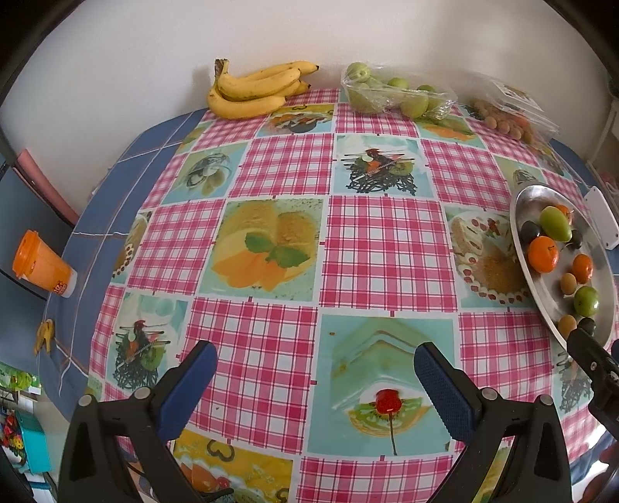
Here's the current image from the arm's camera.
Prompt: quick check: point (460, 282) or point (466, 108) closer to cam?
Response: point (460, 282)

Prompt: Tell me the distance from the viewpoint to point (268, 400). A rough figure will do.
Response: 17 centimeters

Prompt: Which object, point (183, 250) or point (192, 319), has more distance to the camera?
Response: point (183, 250)

